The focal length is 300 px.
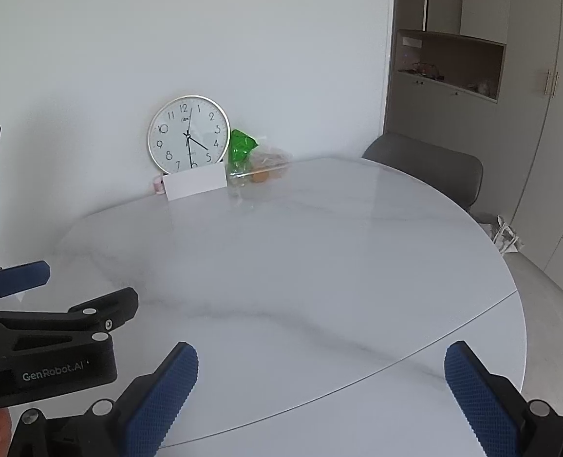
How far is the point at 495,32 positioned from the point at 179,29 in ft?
6.391

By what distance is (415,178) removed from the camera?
0.934 meters

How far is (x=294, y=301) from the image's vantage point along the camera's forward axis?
0.527 meters

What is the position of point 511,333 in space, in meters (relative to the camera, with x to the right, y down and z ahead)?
(0.424, 0.187, 0.411)

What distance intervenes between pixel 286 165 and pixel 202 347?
2.270ft

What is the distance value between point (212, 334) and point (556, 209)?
197.9cm

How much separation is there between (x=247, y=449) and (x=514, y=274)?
193.0 centimetres

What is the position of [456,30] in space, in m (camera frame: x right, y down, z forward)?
(1.237, -1.565, 1.624)

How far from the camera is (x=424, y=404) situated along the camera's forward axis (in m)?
0.339

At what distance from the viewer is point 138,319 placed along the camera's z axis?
1.673ft

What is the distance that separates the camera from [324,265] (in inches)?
23.77

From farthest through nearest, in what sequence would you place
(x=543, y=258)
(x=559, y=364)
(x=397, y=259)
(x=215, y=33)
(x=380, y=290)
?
(x=543, y=258) → (x=559, y=364) → (x=215, y=33) → (x=397, y=259) → (x=380, y=290)

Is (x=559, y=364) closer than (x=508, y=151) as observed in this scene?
Yes

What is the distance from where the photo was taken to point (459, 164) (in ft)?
2.953

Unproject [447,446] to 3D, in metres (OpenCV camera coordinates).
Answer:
(0.218, 0.293, 0.278)

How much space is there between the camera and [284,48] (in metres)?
0.834

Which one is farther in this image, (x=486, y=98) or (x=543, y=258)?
(x=486, y=98)

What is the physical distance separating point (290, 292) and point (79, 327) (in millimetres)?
453

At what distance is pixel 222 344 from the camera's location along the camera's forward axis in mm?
459

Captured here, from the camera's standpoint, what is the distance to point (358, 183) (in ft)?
2.970

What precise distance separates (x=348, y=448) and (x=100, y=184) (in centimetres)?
96.1

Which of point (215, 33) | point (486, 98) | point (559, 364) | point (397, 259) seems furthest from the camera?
point (486, 98)

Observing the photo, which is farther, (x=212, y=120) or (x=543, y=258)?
(x=543, y=258)
